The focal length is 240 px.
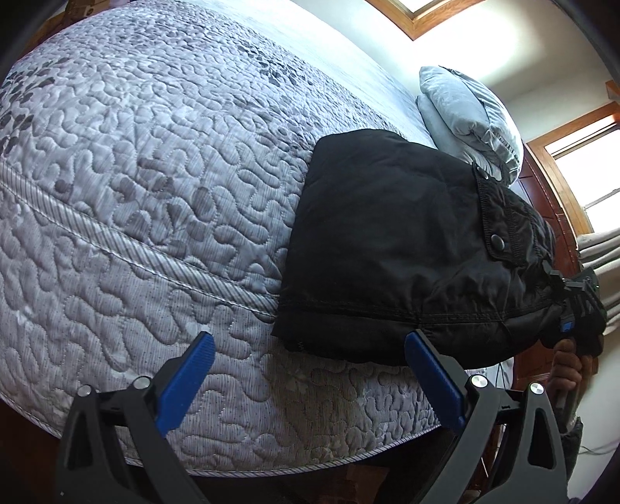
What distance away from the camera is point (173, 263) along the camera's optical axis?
6.11 inches

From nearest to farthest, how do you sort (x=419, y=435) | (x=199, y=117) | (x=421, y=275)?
1. (x=421, y=275)
2. (x=199, y=117)
3. (x=419, y=435)

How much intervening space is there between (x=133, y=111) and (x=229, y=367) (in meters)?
0.26

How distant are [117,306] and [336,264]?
0.535 ft

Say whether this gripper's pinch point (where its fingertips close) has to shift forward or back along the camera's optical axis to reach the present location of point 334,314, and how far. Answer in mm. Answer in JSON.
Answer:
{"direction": "forward", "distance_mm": 35}

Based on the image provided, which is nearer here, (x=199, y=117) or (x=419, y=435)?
(x=199, y=117)

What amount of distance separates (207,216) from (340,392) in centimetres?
20.6

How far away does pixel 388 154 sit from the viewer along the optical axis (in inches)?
9.14

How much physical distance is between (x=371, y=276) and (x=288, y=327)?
7.3 centimetres

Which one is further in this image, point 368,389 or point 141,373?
point 368,389

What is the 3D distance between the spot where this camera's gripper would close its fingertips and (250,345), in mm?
73

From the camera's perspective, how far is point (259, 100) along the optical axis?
27.0 centimetres

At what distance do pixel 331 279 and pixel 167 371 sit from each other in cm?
12.8

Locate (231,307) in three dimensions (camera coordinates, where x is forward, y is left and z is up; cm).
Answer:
(17.9, 6.2, -3.6)

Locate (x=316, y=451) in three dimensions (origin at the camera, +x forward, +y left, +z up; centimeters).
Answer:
(17.2, -0.7, -17.9)

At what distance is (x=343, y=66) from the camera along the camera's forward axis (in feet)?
1.92

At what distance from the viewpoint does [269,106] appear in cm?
28.0

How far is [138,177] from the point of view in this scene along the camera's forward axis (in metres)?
0.15

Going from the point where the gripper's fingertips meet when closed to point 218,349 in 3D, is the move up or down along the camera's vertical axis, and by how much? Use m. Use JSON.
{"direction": "down", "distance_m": 0.030}

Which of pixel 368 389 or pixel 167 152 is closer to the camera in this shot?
pixel 167 152

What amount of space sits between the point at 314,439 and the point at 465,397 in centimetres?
16.8

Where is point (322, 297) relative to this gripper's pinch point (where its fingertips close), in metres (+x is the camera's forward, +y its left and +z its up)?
(0.041, -0.010, 0.009)

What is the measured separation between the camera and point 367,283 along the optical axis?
0.544ft

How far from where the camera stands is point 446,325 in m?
0.15

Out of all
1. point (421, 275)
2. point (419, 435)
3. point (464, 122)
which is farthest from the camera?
point (464, 122)

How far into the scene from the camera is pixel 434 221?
19.2 centimetres

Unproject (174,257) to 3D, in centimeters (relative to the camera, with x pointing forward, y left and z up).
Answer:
(15.7, 10.2, 0.4)
